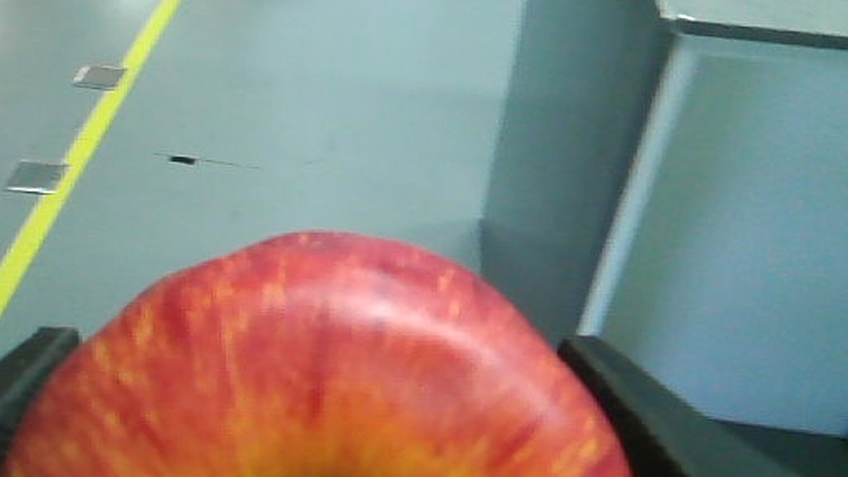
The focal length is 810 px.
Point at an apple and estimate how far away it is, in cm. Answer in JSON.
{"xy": [315, 428], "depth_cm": 8.1}
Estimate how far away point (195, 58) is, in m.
2.390
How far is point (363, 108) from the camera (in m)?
2.215
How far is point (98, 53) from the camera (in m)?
2.393
